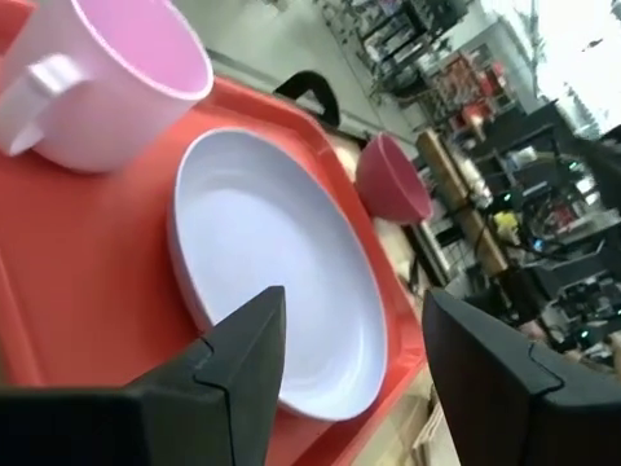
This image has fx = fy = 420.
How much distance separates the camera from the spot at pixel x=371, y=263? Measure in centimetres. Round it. 56 centimetres.
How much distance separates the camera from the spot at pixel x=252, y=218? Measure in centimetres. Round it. 39 centimetres.
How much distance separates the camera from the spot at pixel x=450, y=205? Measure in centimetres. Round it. 186 centimetres.
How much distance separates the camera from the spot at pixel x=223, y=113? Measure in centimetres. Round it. 44 centimetres.
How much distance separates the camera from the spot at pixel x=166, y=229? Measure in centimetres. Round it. 30 centimetres.
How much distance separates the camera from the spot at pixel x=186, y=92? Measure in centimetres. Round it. 25 centimetres.
